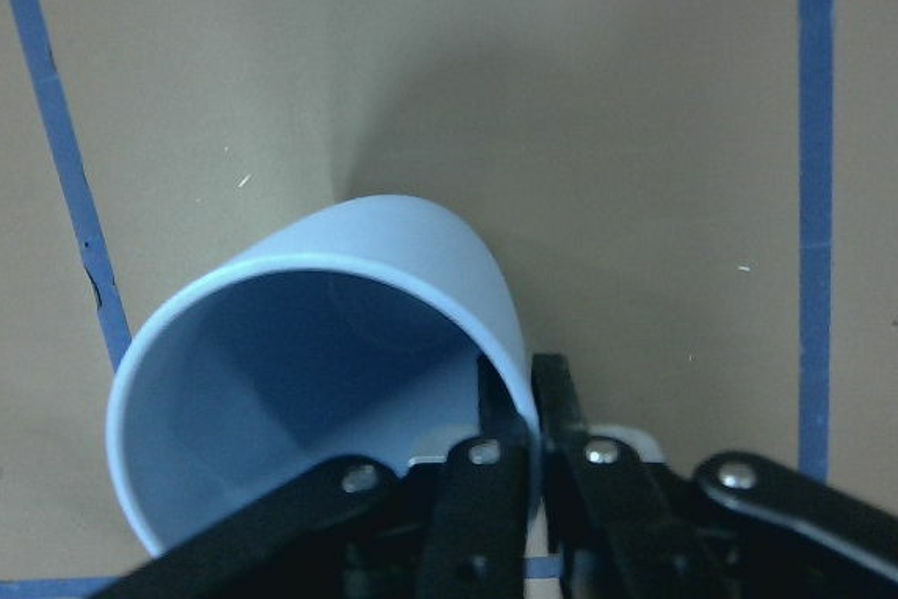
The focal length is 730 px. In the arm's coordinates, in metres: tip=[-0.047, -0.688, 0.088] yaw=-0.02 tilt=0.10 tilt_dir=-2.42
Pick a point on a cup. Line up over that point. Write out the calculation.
Cup: at (350, 301)
Spot straight below the gripper: (524, 397)
Gap right in the picture: about -0.059 m
Gap up in the picture: about -0.010 m (measured parallel to the ground, though from here the point appears above the landing spot)
Picture right, in the arm's axes = (cos(yaw), sin(yaw)) = (cos(-0.02), sin(-0.02)) = (1.000, -0.020)
Picture up, in the arm's axes = (-sin(yaw), cos(yaw)) = (0.020, 1.000)
Move = gap right * picture right + gap up * picture up = -0.059 * (1.000, -0.020) + (-0.010) * (0.020, 1.000) = (-0.059, -0.009) m
Target = tip + move = (-0.047, -0.688) + (-0.059, -0.009) = (-0.106, -0.697) m
Length of the move = sqrt((-0.059)^2 + (-0.009)^2) = 0.060 m
Lined up before moving (within 0.02 m)? 0.060 >= 0.02, so no
